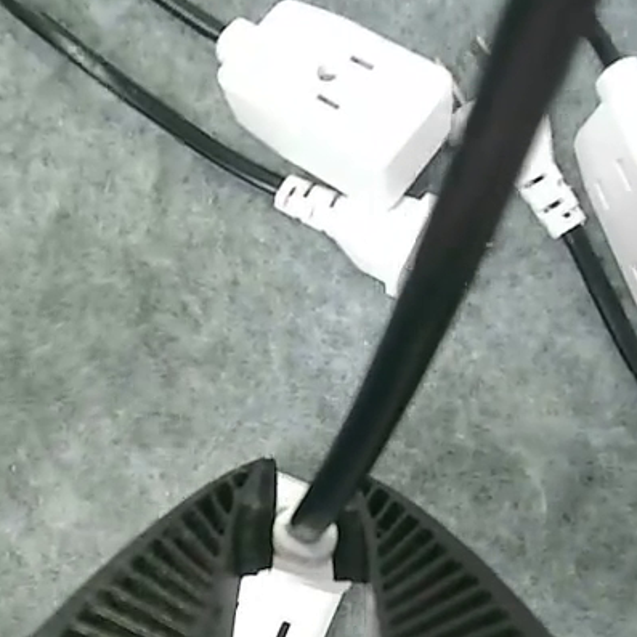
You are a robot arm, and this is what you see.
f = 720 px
The white outlet socket: how wide?
[A] 3.4 cm [B] 2.0 cm
[A] 3.4 cm
real length of the white outlet socket?
[A] 5.9 cm [B] 3.5 cm
[A] 5.9 cm
Give me the depth of the loose white plug.
[A] 28.5 cm [B] 17.3 cm [C] 10.5 cm
[B] 17.3 cm
Say the depth of the white outlet socket.
[A] 25.5 cm [B] 16.2 cm
[B] 16.2 cm
